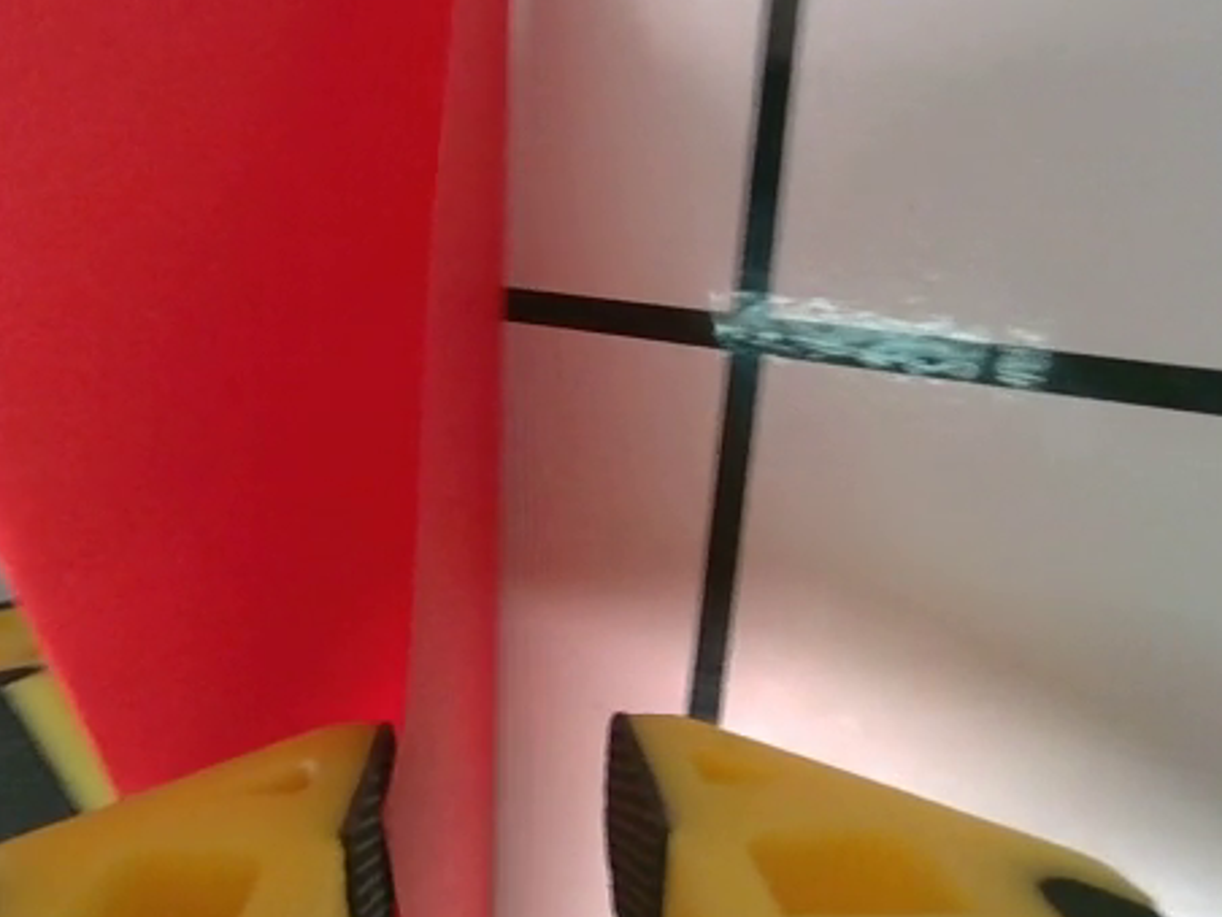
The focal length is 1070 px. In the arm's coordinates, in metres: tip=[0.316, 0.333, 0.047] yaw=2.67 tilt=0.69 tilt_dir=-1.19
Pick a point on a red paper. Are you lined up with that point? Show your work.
Red paper: pixel (160, 190)
Where the gripper would land, going straight down: (660, 668)
Gap right in the picture ≈ -0.031 m
Gap up in the picture ≈ 0.053 m
Picture right, in the arm's axes = (cos(yaw), sin(yaw)) = (cos(2.67), sin(2.67)) = (-0.891, 0.454)
Picture up, in the arm's axes = (-sin(yaw), cos(yaw)) = (-0.454, -0.891)
Move = gap right × picture right + gap up × picture up = -0.031 × (-0.891, 0.454) + 0.053 × (-0.454, -0.891) = (0.004, -0.061) m
Target = tip + move = (0.316, 0.333) + (0.004, -0.061) = (0.320, 0.272) m
Length of the move = √(0.004² + (-0.061)²) = 0.061 m
Lined up (within 0.02 m)? 0.061 ≥ 0.02, so no
